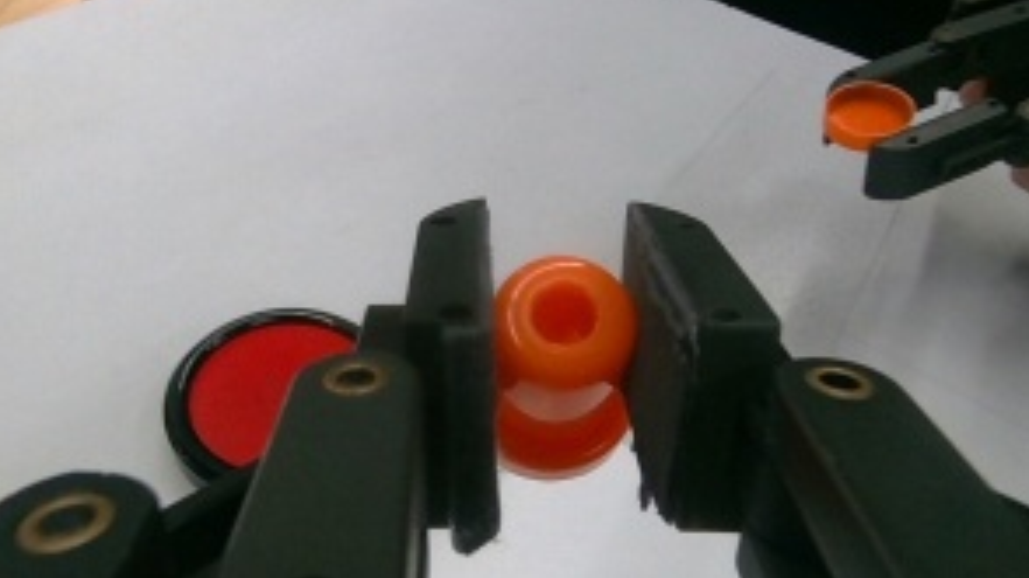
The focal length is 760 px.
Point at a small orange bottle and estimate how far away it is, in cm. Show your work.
Location: (561, 306)
Edge pixels: (565, 257), (565, 478)
Size in pixels = 478 - 257 = 221 px
True size ≈ 3.0 cm
Depth = focal length * true size / size in pixels = 760 * 3.0 / 221 = 10.3 cm
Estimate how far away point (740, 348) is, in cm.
8.0
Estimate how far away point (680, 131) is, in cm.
37.4
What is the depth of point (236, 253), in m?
0.276
